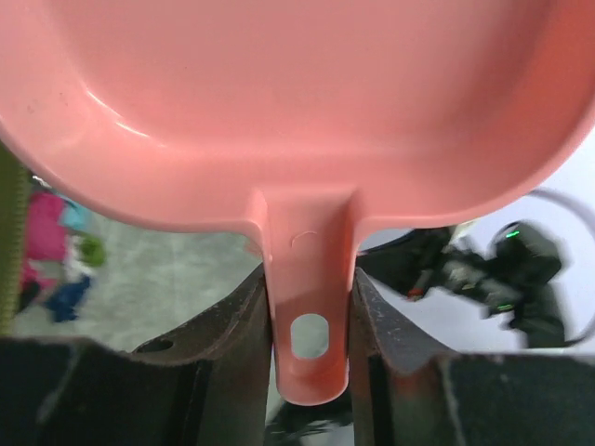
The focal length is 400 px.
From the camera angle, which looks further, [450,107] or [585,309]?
[585,309]

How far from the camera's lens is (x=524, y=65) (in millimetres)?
106

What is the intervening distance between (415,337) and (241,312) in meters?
0.04

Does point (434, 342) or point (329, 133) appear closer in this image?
point (434, 342)

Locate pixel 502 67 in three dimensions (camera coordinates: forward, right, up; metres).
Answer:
(0.109, 0.058, 0.044)

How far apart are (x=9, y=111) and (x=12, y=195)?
93 mm

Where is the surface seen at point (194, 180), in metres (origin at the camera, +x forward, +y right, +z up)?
(0.122, -0.030, 0.012)

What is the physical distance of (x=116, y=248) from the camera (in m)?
0.54

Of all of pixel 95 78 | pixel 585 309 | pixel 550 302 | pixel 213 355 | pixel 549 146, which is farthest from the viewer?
pixel 585 309

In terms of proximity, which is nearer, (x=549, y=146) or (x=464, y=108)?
(x=549, y=146)

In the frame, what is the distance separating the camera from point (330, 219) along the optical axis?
0.386ft

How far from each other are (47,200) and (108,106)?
15.27 inches

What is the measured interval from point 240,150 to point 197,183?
0.057ft

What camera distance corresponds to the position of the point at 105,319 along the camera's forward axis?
0.50m

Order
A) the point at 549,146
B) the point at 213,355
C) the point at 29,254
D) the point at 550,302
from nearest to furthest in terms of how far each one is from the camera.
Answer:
the point at 213,355 < the point at 549,146 < the point at 29,254 < the point at 550,302

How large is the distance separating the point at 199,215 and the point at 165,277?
51.5 cm

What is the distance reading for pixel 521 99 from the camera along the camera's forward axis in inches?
4.26

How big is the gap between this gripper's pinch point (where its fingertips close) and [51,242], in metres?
0.40

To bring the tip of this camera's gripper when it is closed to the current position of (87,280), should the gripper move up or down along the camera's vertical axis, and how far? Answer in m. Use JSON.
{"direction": "down", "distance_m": 0.049}

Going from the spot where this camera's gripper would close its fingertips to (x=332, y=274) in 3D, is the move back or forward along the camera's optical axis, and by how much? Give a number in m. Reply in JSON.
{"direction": "back", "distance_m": 0.026}

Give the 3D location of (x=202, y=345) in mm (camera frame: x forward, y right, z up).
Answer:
(77, -18, -23)

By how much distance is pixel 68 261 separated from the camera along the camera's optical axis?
480 millimetres

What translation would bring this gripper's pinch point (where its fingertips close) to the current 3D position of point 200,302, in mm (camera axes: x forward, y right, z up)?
(485, -155, -105)

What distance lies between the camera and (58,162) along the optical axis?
104 mm

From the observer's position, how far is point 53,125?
0.347 feet

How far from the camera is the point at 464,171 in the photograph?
115 millimetres
